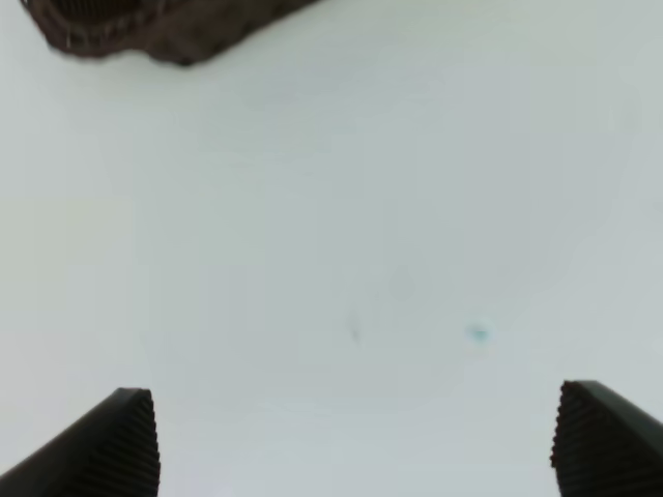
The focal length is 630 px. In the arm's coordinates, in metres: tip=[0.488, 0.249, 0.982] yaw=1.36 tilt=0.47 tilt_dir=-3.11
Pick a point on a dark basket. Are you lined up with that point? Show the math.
Dark basket: at (156, 30)
Spot straight below the gripper: (391, 322)
Gap right in the picture ≈ -0.112 m
Gap up in the picture ≈ 0.149 m
Picture right, in the arm's axes = (cos(yaw), sin(yaw)) = (cos(1.36), sin(1.36)) = (0.209, 0.978)
Picture up, in the arm's axes = (-sin(yaw), cos(yaw)) = (-0.978, 0.209)
Move = gap right · picture right + gap up · picture up = -0.112 · (0.209, 0.978) + 0.149 · (-0.978, 0.209) = (-0.169, -0.078) m
Goal = tip + move = (0.488, 0.249) + (-0.169, -0.078) = (0.319, 0.171) m
Length of the move = √((-0.169)² + (-0.078)²) = 0.186 m
Lined up (within 0.02 m)? 0.186 ≥ 0.02, so no
